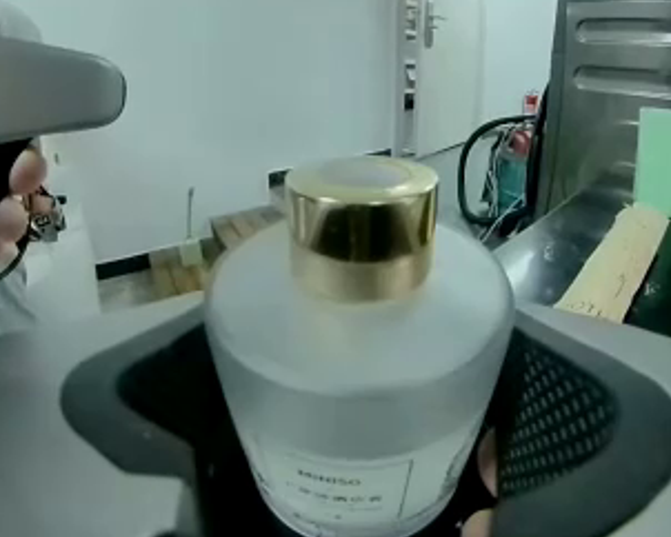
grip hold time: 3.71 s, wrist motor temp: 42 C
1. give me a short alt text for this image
Gripper around a frosted, gold-capped bottle
2. What depth would a depth sensor at the camera report for the spot at pixel <574, 163>? Report lengths in cm. Roughly is fine. Leave out the unit.
57
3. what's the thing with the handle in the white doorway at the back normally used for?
closing off or entering a room
4. The spot at pixel <147, 105> or the spot at pixel <381, 358>: which one is farther away from the camera?
spot at pixel <147, 105>
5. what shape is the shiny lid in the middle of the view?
short cylinder
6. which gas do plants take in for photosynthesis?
carbon dioxide
7. Give me the range from the camera to the spot at pixel <187, 127>. Report lengths in cm. Roughly is fine. Leave out the unit.
146
8. Compare the depth of the spot at pixel <216, 94> and the frosted bottle @ <358, 360>. Which is farther?
spot at pixel <216, 94>
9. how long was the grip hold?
The grip hold time was 3.71 s.
